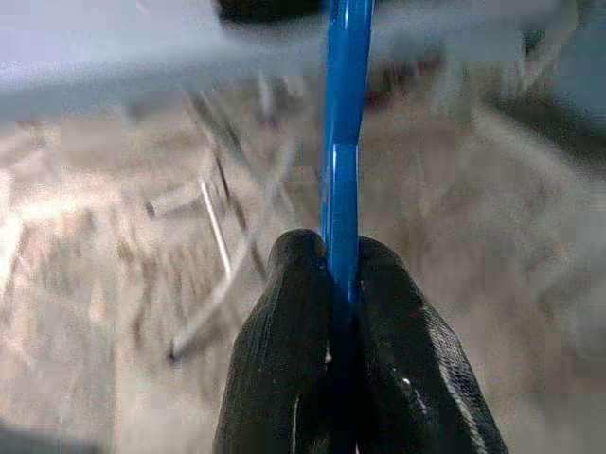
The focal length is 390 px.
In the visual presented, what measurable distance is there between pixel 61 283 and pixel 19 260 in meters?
0.188

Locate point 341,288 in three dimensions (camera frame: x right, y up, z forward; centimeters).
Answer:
(0.7, -1.2, 7.5)

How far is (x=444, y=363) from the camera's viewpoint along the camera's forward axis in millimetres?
58

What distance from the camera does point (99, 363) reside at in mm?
915

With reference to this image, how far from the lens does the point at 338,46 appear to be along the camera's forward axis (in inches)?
3.23

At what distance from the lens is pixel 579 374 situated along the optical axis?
89.3 centimetres

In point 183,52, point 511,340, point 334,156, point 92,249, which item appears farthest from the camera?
point 92,249

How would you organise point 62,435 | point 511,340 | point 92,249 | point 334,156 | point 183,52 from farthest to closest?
point 92,249, point 511,340, point 62,435, point 183,52, point 334,156

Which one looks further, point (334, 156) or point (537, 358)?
point (537, 358)

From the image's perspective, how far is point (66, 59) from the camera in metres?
0.455

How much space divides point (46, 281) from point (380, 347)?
1.282m

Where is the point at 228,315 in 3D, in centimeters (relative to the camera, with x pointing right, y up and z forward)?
(-20.1, -23.5, 100.3)

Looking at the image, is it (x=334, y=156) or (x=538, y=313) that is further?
(x=538, y=313)

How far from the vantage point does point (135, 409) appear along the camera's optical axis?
2.769 feet

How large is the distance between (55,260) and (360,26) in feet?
4.334

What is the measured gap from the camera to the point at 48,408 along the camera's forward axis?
845 millimetres

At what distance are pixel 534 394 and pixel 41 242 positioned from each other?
1434mm

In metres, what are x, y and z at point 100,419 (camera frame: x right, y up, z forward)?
(-0.446, -0.424, 0.832)

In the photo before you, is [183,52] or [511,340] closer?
[183,52]

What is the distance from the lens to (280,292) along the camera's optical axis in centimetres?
6.9

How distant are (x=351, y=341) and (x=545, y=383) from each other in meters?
1.035

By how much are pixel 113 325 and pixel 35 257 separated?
399 mm

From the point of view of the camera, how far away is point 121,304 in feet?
3.392
